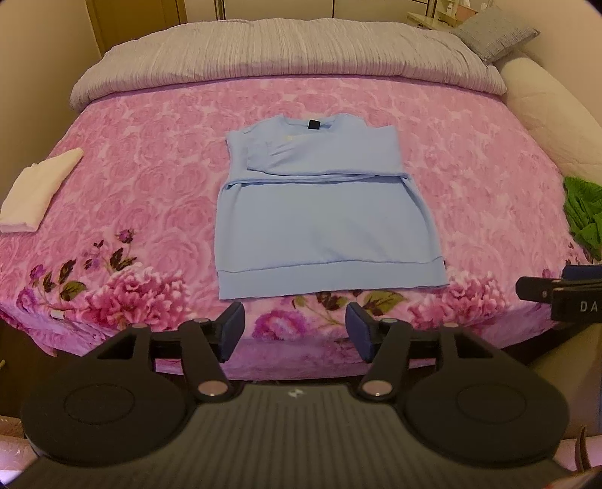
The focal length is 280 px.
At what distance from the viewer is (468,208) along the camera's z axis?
582mm

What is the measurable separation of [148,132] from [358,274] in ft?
2.49

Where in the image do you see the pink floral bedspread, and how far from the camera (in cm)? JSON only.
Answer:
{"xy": [151, 181], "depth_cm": 63.4}

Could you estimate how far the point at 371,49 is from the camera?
2.934 feet

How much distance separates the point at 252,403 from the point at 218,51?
3.838 ft

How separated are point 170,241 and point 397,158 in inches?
21.98

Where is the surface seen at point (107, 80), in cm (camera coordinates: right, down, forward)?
(-79.4, -66.0, 84.6)

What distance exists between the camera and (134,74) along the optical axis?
85.6cm

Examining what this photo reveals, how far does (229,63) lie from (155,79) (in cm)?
30.9

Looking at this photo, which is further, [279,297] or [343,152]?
[343,152]

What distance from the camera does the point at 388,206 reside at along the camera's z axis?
57.8 centimetres

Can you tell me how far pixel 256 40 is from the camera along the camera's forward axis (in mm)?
920

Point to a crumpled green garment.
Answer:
(585, 216)

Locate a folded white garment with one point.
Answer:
[36, 192]

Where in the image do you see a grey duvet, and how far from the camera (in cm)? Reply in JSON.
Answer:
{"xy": [286, 49], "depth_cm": 89.5}

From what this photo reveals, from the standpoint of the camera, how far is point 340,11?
169.1 centimetres

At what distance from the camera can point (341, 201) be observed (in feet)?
1.92

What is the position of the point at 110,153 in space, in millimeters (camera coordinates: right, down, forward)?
(-579, -261, 711)

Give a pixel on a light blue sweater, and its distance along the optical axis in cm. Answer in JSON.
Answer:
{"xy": [324, 222], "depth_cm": 55.0}

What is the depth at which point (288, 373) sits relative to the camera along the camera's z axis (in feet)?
1.62

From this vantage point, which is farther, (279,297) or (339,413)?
(279,297)

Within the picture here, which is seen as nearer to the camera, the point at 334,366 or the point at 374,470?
the point at 374,470
